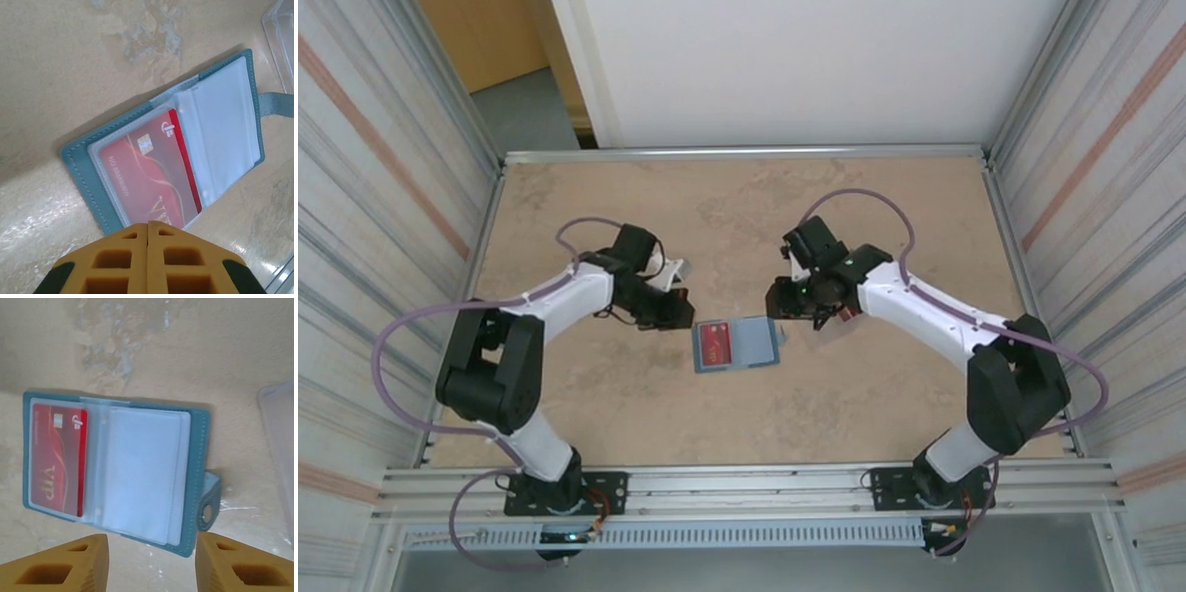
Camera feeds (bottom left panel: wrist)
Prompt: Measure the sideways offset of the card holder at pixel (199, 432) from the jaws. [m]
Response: For the fingers to line up with the card holder at pixel (199, 432), the hand should shift 0.030 metres to the right.

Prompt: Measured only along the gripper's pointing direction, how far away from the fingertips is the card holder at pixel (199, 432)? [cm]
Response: The forward offset of the card holder at pixel (199, 432) from the gripper's fingertips along the gripper's pointing direction is 10.0 centimetres.

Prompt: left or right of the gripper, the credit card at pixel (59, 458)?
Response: To line up with the credit card at pixel (59, 458), the gripper must shift left.

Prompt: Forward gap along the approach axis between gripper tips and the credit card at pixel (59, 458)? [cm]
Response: Counting only the direction the gripper points, the credit card at pixel (59, 458) is ahead of the jaw tips by 12.7 centimetres.

